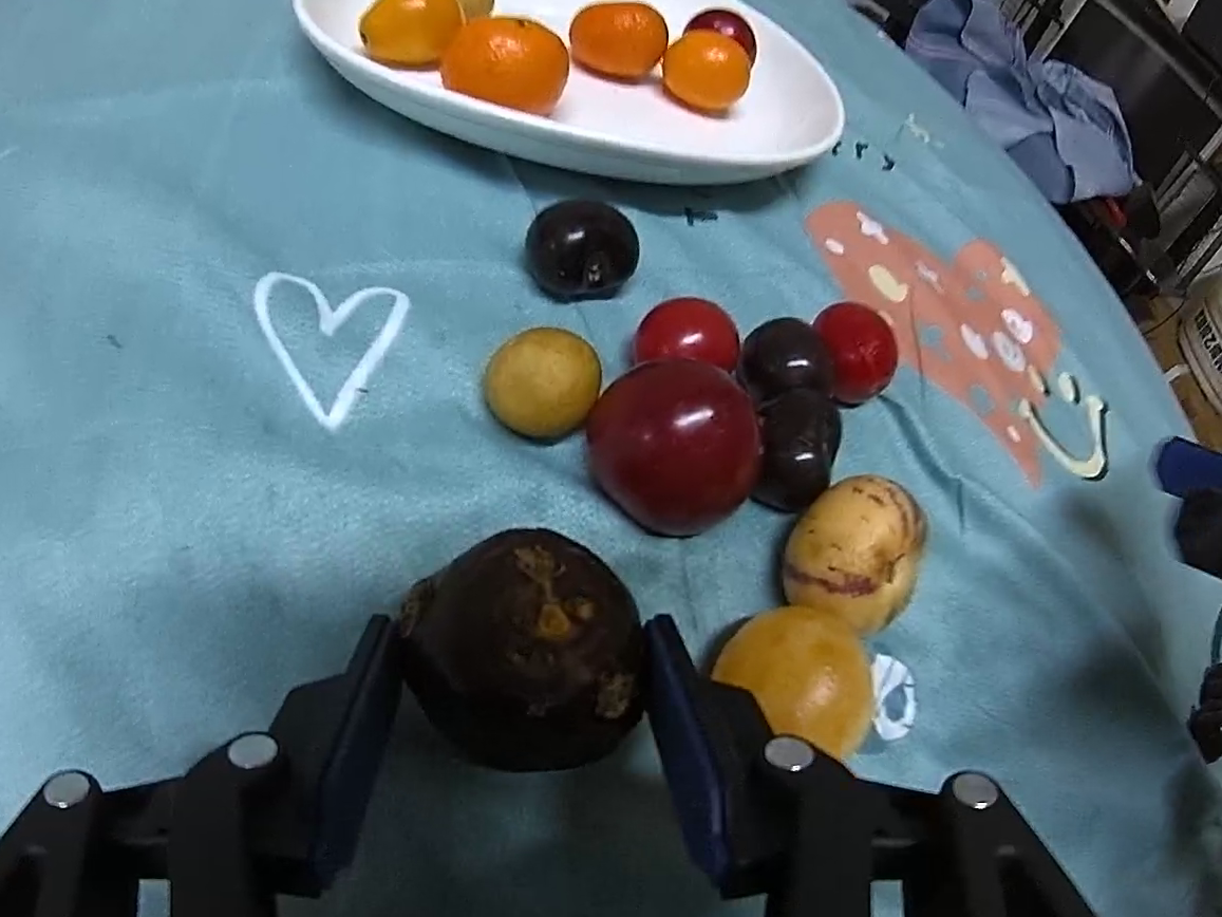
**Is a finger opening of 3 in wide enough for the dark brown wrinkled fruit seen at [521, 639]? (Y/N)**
Y

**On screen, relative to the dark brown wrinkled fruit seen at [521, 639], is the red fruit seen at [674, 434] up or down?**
up

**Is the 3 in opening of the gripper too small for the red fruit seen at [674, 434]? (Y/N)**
N

